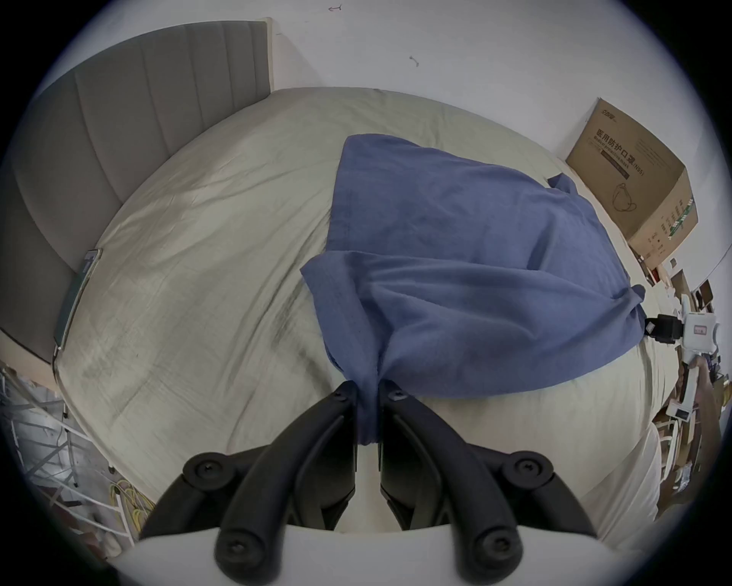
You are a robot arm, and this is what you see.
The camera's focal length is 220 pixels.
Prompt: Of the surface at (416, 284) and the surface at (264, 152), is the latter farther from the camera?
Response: yes

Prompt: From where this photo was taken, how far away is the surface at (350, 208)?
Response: 205 mm

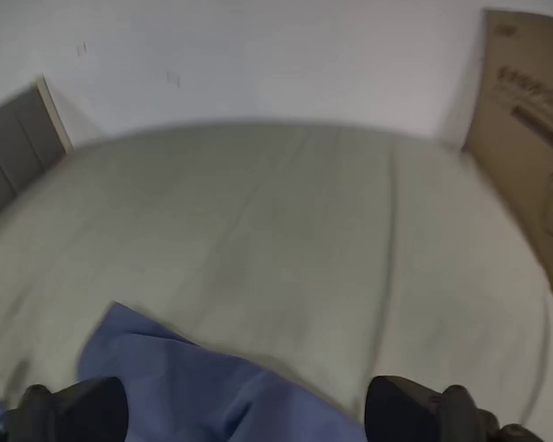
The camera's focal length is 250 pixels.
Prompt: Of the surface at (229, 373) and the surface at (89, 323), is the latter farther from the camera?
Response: yes

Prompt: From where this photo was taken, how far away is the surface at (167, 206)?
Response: 395 mm

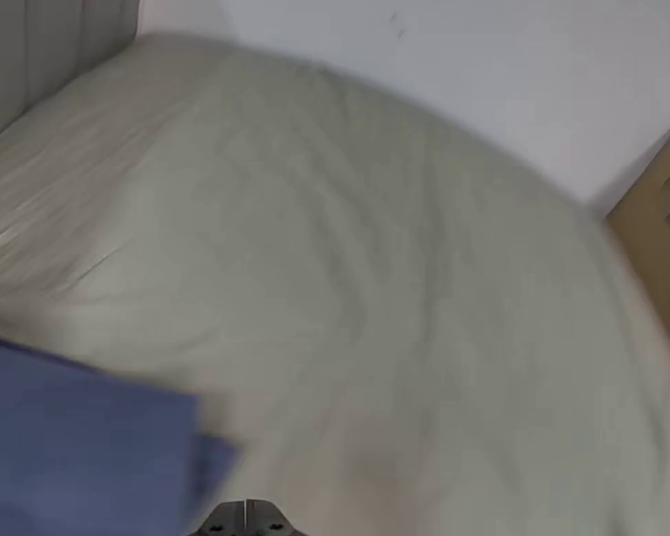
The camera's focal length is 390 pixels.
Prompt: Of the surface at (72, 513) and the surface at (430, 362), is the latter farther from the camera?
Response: yes

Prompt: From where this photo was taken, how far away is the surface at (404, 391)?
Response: 321 mm

